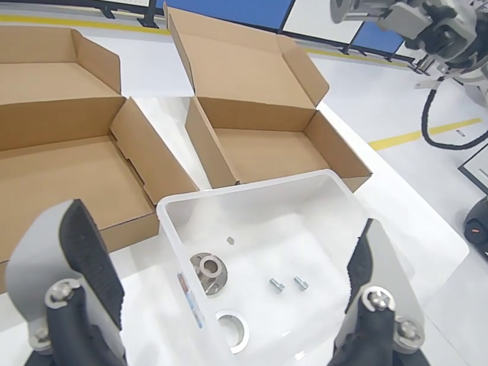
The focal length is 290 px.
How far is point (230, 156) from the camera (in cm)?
54.7
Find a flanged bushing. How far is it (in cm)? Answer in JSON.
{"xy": [210, 271], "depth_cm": 38.2}
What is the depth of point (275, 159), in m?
0.588
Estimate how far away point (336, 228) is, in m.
0.460
